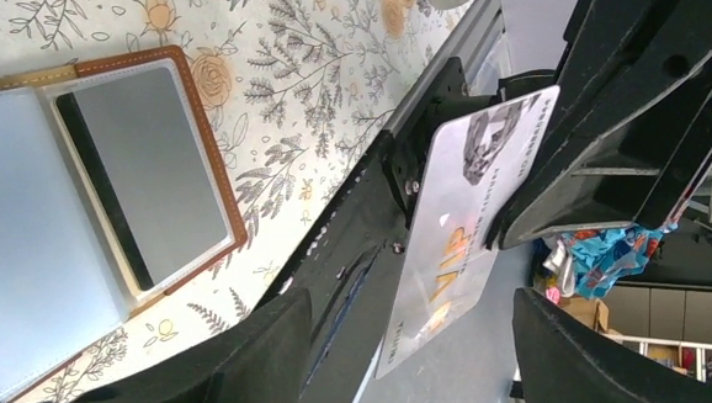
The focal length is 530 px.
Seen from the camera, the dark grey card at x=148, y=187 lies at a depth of nine inches.
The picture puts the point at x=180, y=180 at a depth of ten inches.
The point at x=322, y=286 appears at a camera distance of fourteen inches.
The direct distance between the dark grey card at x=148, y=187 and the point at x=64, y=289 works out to two inches.
